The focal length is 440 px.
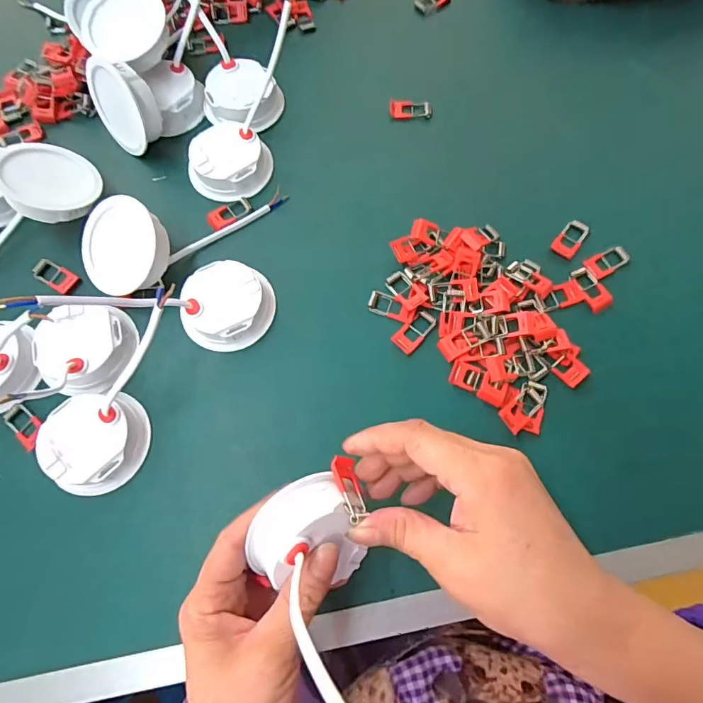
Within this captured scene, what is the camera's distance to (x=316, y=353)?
0.341 metres

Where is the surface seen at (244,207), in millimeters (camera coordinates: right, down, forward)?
(-92, -123, 379)

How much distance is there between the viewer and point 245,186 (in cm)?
37.6

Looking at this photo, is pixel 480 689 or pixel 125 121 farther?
pixel 125 121

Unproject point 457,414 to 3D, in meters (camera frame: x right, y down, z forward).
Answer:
(0.077, 0.046, 0.322)

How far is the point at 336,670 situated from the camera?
369 millimetres

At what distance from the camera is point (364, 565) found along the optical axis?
28.9cm

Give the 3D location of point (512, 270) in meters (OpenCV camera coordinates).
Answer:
(0.127, -0.064, 0.349)

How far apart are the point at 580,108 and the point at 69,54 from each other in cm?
49.4

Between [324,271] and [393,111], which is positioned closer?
[324,271]

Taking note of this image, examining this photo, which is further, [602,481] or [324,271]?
[324,271]

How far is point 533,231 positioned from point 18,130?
1.553 ft

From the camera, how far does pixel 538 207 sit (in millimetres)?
376

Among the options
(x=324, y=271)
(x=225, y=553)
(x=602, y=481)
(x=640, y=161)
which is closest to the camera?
(x=225, y=553)

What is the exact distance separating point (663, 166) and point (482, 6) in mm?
252

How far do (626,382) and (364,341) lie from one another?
0.197 m

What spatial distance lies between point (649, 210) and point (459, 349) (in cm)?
21.8

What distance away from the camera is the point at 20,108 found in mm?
415

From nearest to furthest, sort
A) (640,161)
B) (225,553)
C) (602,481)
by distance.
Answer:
1. (225,553)
2. (602,481)
3. (640,161)

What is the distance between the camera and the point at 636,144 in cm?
40.7

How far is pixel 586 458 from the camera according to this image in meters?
0.310

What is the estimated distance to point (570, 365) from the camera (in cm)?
32.8

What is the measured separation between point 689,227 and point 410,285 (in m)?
0.245
